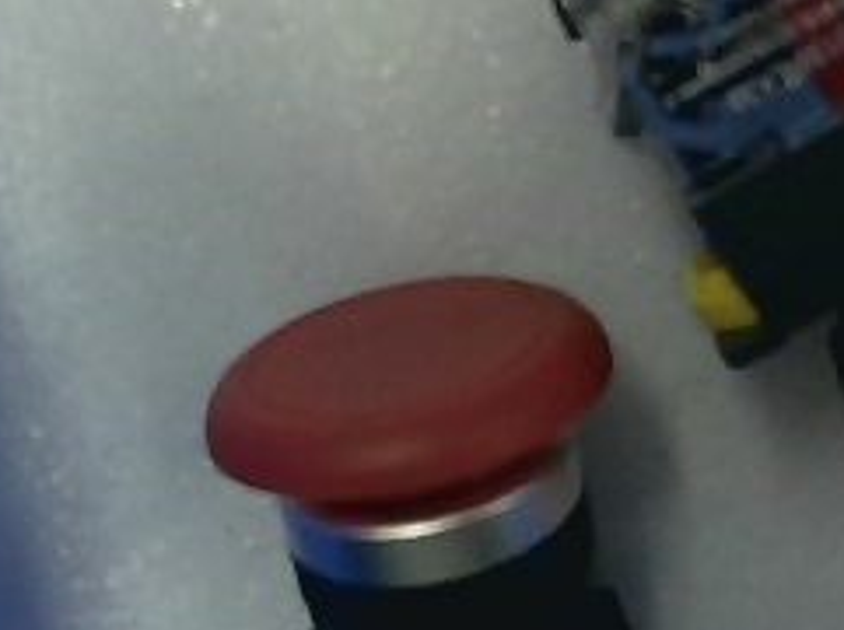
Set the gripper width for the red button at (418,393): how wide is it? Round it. Just about 4 centimeters.
